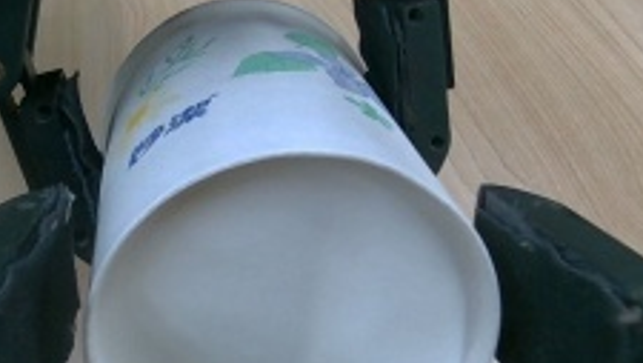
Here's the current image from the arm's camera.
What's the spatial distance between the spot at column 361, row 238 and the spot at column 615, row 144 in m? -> roughly 0.228 meters
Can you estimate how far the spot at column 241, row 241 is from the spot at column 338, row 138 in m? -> Looks like 0.016 meters.
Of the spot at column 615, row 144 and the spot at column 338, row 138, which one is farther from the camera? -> I'd go with the spot at column 615, row 144.
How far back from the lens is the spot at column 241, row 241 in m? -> Maybe 0.070 meters.
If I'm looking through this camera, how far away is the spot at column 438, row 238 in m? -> Roughly 0.074 meters.
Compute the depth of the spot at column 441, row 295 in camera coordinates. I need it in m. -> Roughly 0.077 meters.
